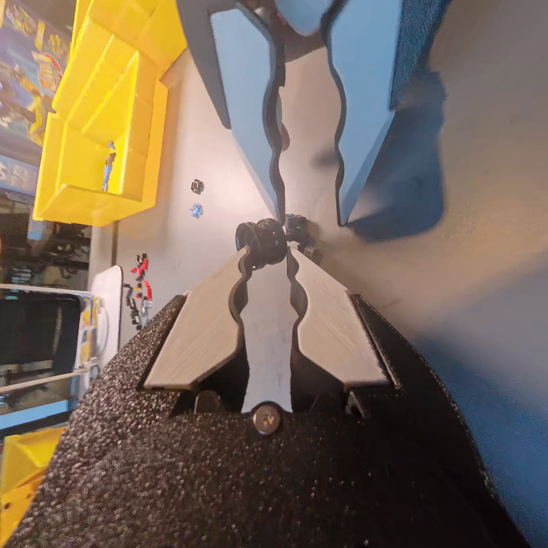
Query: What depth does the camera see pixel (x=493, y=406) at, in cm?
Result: 10.2 centimetres
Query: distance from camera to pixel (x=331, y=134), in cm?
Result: 16.9 centimetres
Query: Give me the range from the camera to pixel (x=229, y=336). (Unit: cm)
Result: 7.7 centimetres
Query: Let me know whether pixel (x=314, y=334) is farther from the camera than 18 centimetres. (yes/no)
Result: no
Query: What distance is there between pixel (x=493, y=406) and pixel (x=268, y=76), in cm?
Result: 17.7 centimetres
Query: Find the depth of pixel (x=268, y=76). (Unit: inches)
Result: 4.0 inches
